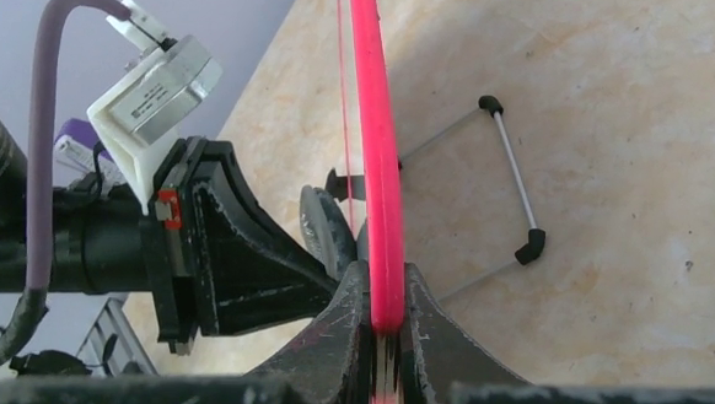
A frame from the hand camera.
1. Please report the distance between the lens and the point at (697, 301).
10.0 in
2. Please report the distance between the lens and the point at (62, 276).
11.0 in
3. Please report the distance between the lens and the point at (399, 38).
23.0 in
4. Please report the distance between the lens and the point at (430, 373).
3.0 in
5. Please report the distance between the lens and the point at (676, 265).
10.5 in
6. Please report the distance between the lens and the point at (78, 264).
10.8 in
